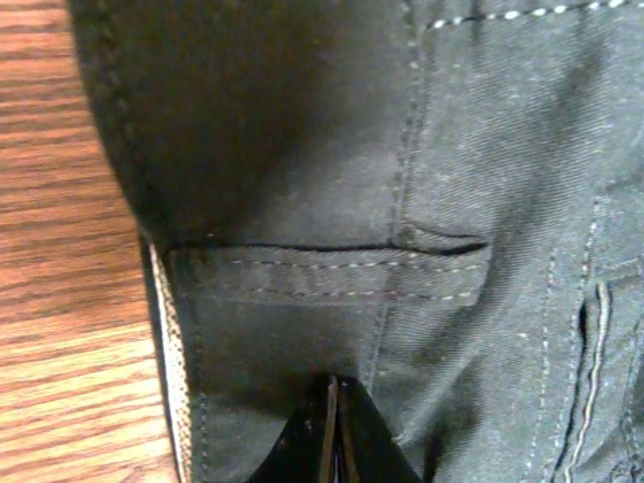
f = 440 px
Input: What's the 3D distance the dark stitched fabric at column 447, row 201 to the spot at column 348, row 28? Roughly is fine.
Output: approximately 5 centimeters
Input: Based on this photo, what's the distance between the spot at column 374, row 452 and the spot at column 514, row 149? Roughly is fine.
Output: approximately 8 centimeters
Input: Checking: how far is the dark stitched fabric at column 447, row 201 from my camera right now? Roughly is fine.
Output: approximately 11 centimeters
